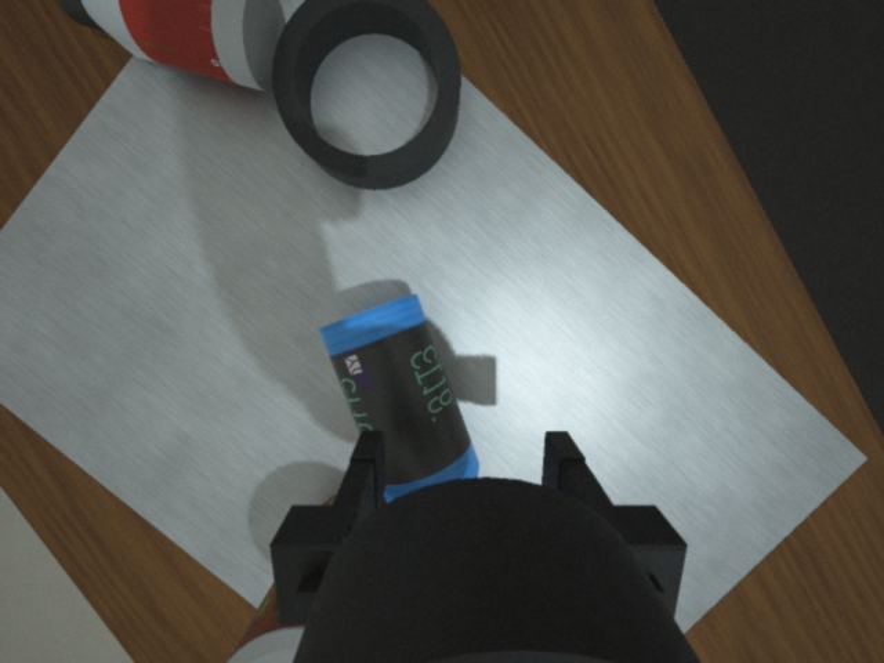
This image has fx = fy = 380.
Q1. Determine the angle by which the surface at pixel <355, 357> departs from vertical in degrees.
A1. 72

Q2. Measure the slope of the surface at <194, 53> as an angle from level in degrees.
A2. 62

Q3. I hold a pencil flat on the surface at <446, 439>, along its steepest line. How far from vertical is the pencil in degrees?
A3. 49

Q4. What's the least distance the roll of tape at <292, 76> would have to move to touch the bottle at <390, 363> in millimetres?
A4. 65

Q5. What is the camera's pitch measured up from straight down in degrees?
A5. 5

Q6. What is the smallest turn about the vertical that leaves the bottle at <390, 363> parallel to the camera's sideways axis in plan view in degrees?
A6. 70

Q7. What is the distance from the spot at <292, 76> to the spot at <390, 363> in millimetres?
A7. 159

